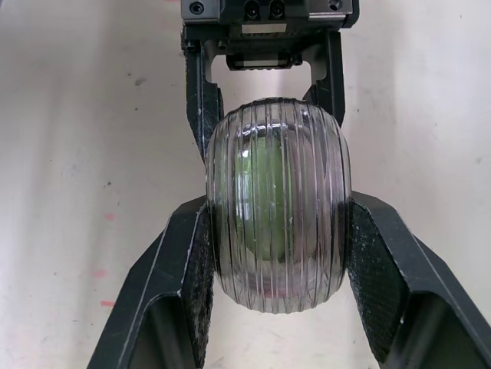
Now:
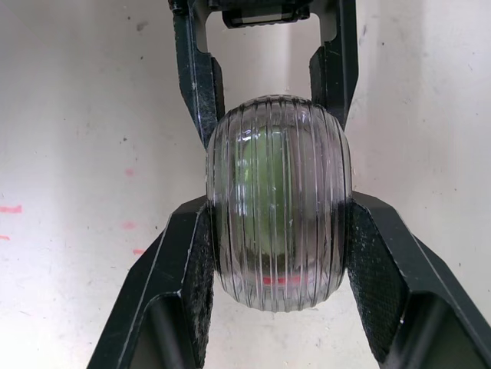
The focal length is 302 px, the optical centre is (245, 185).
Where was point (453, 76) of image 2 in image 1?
[420, 141]
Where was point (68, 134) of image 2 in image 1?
[50, 176]
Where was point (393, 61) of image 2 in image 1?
[368, 126]
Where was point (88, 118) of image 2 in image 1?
[74, 160]
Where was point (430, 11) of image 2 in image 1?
[395, 87]
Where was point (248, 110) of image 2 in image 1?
on the gripper
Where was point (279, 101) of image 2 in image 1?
on the gripper
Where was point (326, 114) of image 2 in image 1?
on the gripper
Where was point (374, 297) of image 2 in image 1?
on the gripper
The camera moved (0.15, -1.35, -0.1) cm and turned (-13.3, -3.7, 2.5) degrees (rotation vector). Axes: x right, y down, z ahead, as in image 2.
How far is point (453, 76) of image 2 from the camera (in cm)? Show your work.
In image 1: (420, 141)
Lens distortion: small
Corrected for the turn = (420, 141) rotated by (13.3, 3.7, -2.5) degrees = (457, 53)
Disparity in y = 53 - 76 = -23 px
Pixels from centre = 53 - 185 = -132 px
Depth = (focal length * move down - pixels from centre * move ahead) / disparity = (302 * (-1.35) - (-132) * (-0.1)) / (-23) = (-407.7 - 13.2) / (-23) = -420.9 / (-23) = 18.3 cm
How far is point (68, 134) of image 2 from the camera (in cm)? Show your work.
In image 1: (50, 176)
Lens distortion: small
Corrected for the turn = (50, 176) rotated by (13.3, 3.7, -2.5) degrees = (69, 114)
Disparity in y = 114 - 134 = -20 px
Pixels from centre = 114 - 185 = -71 px
Depth = (focal length * move down - pixels from centre * move ahead) / disparity = (302 * (-1.35) - (-71) * (-0.1)) / (-20) = (-407.7 - 7.1) / (-20) = -414.8 / (-20) = 20.7 cm
